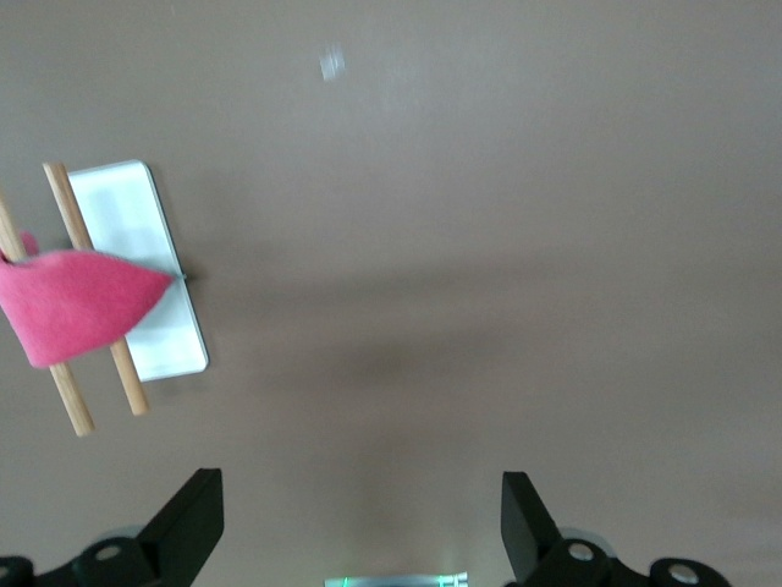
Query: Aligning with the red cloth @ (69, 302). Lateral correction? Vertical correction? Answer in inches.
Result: 10.8 inches to the left / 1.5 inches up
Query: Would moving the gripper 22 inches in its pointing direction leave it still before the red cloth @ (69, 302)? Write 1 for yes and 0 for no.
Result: 0
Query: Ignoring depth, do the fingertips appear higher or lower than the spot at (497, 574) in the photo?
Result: higher
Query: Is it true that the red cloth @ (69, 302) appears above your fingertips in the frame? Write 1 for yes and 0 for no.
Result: 1
